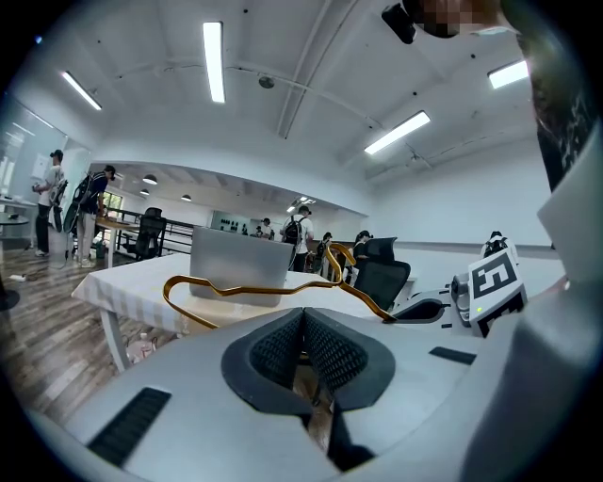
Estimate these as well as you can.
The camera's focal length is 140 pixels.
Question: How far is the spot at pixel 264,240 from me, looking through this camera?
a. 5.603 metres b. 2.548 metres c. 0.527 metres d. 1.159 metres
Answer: c.

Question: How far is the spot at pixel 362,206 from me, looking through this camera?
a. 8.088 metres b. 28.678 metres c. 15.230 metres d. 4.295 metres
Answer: d.

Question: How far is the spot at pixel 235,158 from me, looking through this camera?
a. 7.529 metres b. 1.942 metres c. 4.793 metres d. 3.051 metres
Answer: d.

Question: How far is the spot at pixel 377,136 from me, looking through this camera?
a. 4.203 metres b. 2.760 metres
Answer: b.

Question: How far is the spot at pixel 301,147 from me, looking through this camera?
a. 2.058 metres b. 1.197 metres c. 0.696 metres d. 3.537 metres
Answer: d.

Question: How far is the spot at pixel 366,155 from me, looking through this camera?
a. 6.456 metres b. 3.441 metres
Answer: b.

